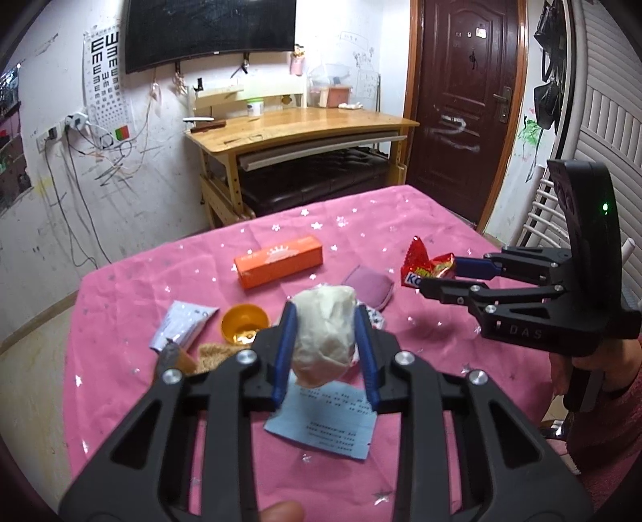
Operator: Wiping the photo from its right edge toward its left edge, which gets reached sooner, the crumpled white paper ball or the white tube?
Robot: the crumpled white paper ball
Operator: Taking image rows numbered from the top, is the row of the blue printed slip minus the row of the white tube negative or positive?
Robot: positive
